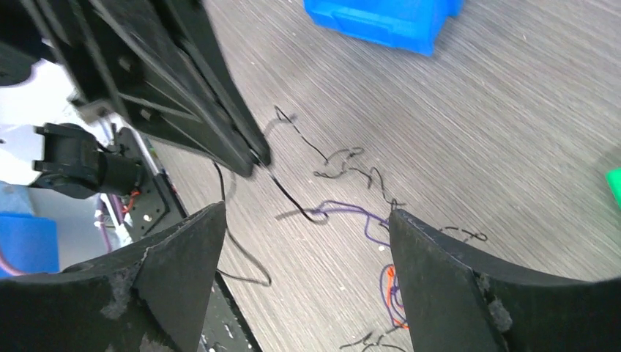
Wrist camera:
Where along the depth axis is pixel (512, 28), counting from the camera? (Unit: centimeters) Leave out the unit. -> 31.4
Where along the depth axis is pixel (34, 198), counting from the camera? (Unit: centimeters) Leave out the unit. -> 66.1
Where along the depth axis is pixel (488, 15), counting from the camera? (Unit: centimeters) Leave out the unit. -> 32.6
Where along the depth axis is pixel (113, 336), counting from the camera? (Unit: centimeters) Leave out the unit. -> 6.7
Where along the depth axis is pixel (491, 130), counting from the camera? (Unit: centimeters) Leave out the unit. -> 30.7
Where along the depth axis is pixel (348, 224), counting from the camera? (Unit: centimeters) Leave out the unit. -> 35.4
